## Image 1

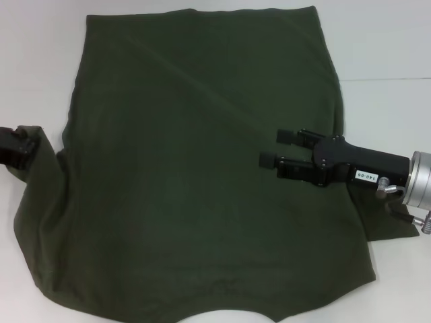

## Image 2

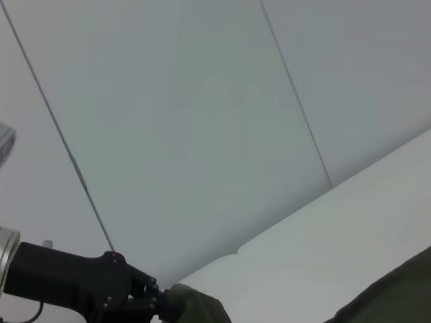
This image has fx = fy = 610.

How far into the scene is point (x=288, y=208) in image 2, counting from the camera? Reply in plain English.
Roughly 102 cm from the viewpoint.
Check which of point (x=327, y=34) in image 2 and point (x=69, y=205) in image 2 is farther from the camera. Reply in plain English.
Point (x=327, y=34) in image 2, I'd say.
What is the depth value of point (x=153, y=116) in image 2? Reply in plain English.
90 cm, roughly.
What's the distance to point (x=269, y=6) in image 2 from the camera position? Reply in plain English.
Estimated at 100 cm.
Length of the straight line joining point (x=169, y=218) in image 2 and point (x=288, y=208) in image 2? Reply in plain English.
approx 22 cm
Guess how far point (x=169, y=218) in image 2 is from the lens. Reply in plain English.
Point (x=169, y=218) in image 2 sits about 92 cm away.
